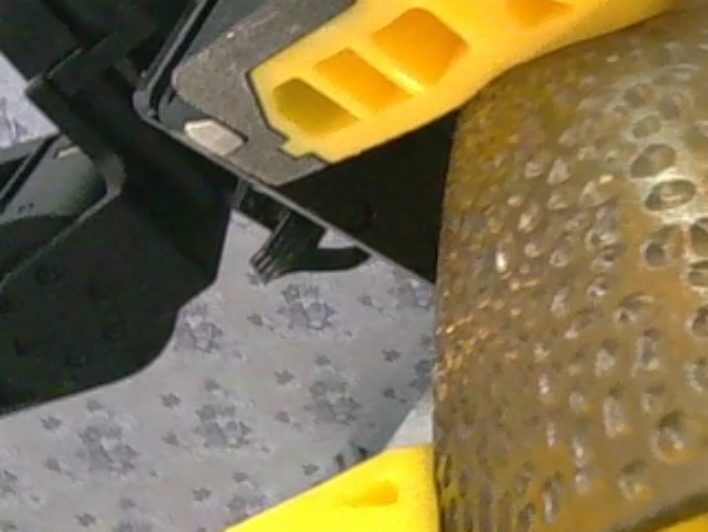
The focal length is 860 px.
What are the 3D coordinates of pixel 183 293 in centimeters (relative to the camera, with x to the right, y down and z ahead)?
(-4.5, 0.7, 24.1)

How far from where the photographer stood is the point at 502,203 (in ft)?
0.273

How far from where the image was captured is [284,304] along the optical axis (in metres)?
0.687

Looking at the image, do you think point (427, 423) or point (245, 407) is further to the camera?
point (245, 407)

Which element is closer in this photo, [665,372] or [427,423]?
[665,372]

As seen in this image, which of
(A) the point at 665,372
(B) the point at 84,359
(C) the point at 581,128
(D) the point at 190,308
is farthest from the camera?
(D) the point at 190,308

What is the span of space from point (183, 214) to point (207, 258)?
0.014 metres

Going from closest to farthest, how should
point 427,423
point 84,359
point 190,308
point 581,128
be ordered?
point 581,128
point 84,359
point 427,423
point 190,308

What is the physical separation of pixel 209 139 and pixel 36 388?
15.2 cm

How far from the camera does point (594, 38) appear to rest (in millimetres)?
84

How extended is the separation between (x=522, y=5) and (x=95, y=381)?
20.2cm

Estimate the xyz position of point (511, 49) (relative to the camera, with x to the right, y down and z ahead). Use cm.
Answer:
(1.7, -2.3, 8.9)

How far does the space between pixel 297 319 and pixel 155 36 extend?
1.622 ft

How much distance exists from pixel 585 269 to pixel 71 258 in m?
0.189

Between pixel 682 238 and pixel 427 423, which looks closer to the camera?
pixel 682 238

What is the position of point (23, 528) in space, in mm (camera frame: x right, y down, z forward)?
(-249, 197, 713)

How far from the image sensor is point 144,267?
23.5 cm

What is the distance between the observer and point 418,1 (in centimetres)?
8.8

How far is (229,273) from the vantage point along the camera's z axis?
672mm

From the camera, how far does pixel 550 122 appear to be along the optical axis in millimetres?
82

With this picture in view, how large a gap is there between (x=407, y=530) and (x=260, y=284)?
0.608 meters

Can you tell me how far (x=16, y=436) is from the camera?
27.08 inches

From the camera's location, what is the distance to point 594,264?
0.066 meters
